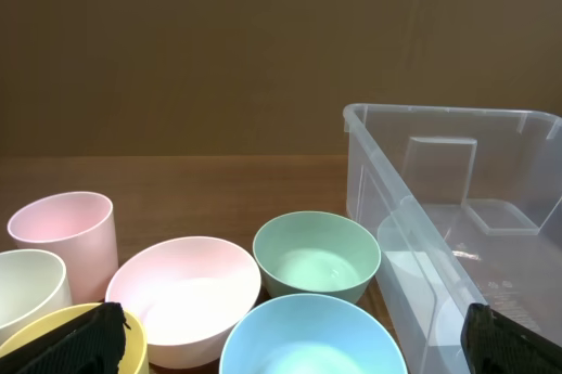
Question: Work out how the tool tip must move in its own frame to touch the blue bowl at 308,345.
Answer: 1.0 cm right; 15.6 cm down; 12.7 cm forward

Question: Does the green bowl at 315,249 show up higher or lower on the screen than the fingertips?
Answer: higher

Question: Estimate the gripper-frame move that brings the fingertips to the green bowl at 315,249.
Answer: 2.1 cm right; 15.1 cm down; 25.1 cm forward

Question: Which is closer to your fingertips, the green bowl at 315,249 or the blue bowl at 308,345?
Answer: the blue bowl

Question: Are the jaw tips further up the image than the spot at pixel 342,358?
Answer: yes

